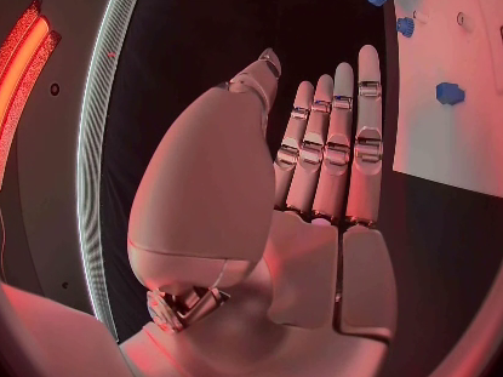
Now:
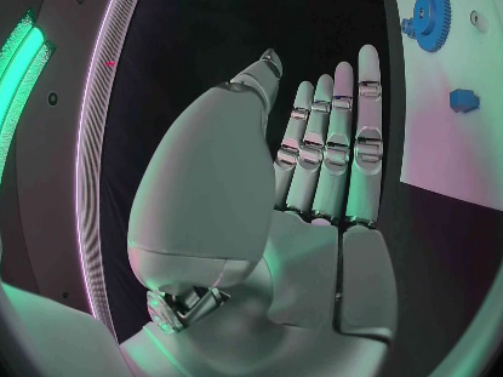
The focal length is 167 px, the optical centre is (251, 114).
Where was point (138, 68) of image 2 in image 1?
[140, 60]
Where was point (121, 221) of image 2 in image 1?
[122, 211]
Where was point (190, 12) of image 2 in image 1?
[193, 6]
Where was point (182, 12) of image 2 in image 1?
[184, 5]
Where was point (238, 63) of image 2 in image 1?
[239, 60]
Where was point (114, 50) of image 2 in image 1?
[115, 42]
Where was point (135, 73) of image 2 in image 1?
[136, 65]
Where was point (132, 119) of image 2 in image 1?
[134, 110]
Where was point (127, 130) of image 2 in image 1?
[129, 121]
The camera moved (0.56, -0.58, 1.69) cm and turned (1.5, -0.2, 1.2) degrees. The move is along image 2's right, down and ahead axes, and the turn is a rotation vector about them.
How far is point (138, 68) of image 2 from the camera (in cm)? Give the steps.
Same point in image 1: (140, 60)
Lens distortion: too large to triangulate
Depth: about 103.1 cm
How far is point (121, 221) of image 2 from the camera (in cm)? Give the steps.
Same point in image 1: (122, 211)
Lens distortion: too large to triangulate
Depth: about 85.5 cm
